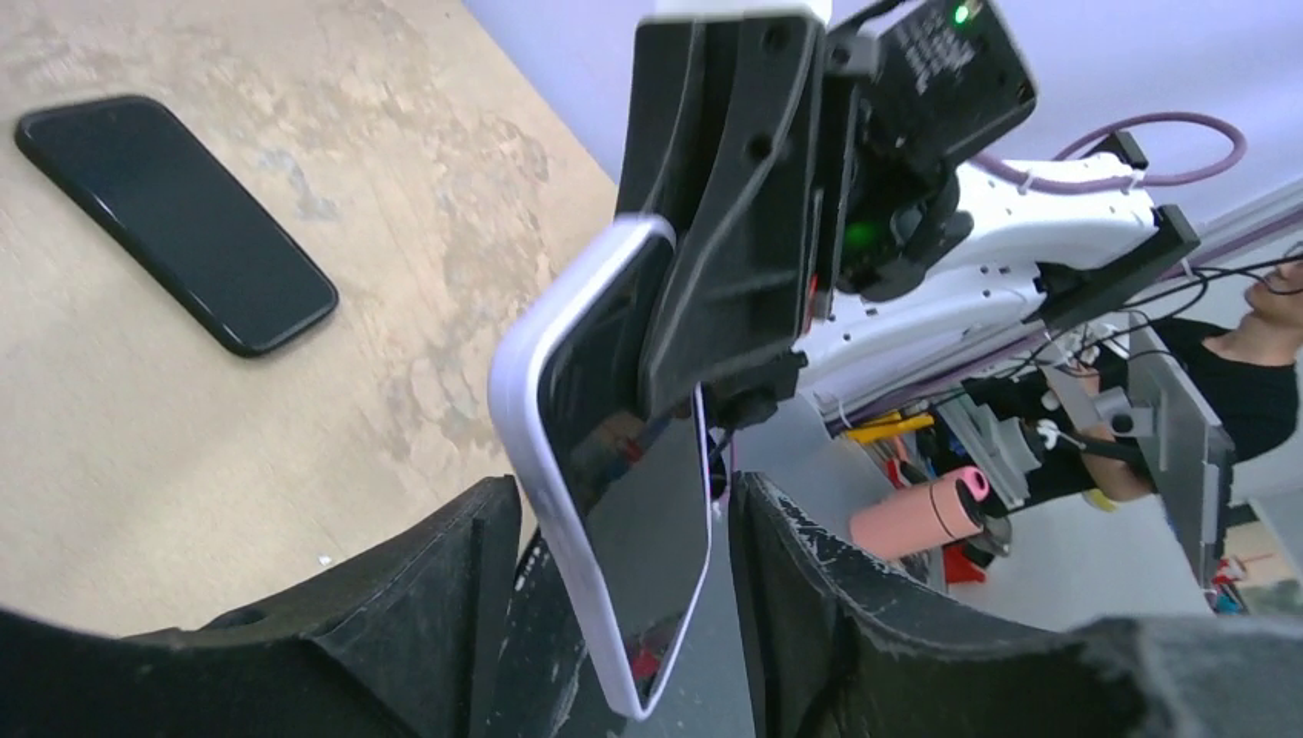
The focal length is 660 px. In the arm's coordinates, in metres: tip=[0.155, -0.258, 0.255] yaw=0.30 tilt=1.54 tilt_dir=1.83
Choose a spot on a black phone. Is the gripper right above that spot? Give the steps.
Black phone: pixel (116, 149)
Spot straight below the gripper: (594, 503)
Error right in the image ≈ -0.152 m
Error up in the image ≈ 0.228 m
Image right, in the arm's axes = (cos(yaw), sin(yaw)) = (cos(0.30), sin(0.30)) = (0.955, 0.296)
Image up, in the arm's axes = (-sin(yaw), cos(yaw)) = (-0.296, 0.955)
Move = error right × image right + error up × image up = -0.152 × (0.955, 0.296) + 0.228 × (-0.296, 0.955) = (-0.213, 0.173) m
Goal = tip + move = (0.155, -0.258) + (-0.213, 0.173) = (-0.058, -0.085) m
Distance to move = √((-0.213)² + 0.173²) = 0.274 m
Lined up (within 0.02 m)? 0.274 ≥ 0.02, so no
